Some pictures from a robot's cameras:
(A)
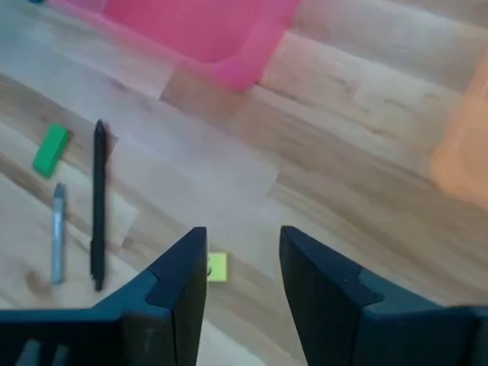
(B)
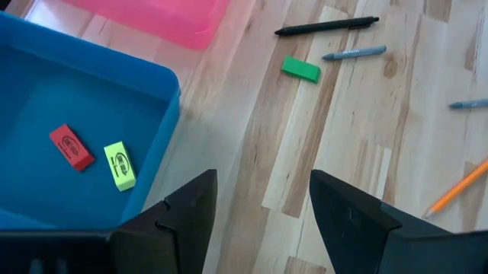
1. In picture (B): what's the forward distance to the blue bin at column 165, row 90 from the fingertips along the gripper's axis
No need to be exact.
0.17 metres
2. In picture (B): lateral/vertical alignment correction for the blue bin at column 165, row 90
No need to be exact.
0.10 metres left, 0.01 metres up
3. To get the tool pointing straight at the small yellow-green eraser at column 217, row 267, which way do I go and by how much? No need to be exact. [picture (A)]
0.01 metres left, 0.09 metres down
